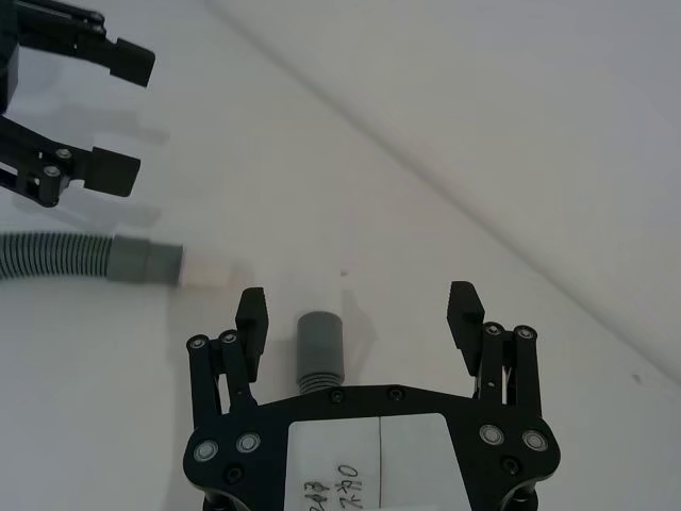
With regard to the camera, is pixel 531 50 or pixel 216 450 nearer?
pixel 216 450

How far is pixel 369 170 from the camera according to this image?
0.405 m

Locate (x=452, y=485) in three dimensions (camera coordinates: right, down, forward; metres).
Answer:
(0.025, 0.052, 0.094)

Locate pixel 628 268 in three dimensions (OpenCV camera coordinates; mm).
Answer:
(248, 12, 360)

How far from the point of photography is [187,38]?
0.445 m

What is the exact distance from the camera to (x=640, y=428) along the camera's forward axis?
330 millimetres

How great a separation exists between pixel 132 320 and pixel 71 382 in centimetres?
4.8

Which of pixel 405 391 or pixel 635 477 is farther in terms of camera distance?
pixel 635 477

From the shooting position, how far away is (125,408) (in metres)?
0.238

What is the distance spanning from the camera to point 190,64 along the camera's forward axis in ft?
1.387

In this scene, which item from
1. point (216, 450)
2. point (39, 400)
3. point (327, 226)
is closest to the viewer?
point (216, 450)

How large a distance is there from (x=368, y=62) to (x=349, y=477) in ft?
1.218

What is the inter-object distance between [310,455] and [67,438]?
0.619ft

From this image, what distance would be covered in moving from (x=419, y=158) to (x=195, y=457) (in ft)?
1.163

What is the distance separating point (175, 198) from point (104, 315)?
0.102 m

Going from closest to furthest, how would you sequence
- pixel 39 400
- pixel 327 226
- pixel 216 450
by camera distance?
pixel 216 450, pixel 39 400, pixel 327 226

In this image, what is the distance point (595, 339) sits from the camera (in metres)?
0.379

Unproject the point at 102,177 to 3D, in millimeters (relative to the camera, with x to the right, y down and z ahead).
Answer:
(-101, -33, 175)

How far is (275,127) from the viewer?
0.403m

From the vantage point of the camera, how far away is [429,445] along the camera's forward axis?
10.3 centimetres

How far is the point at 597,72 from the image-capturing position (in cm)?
29.0

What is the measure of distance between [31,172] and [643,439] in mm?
429

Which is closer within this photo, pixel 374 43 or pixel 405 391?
pixel 405 391
